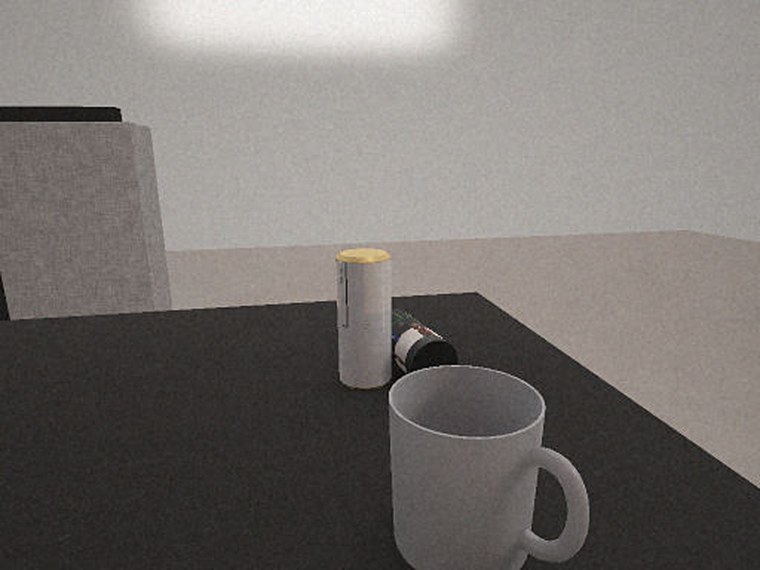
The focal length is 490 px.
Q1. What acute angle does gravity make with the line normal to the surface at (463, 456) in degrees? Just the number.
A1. 88

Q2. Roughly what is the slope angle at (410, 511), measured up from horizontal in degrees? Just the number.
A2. 88

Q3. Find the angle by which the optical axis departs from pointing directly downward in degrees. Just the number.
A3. 76

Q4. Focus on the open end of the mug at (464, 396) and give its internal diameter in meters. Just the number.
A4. 0.08

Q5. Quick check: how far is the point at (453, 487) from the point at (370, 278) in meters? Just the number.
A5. 0.24

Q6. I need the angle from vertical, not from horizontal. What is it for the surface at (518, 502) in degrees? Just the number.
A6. 2

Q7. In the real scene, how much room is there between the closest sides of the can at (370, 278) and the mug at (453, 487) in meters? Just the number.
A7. 0.15

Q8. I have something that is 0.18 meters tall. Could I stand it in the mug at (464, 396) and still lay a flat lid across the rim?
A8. no

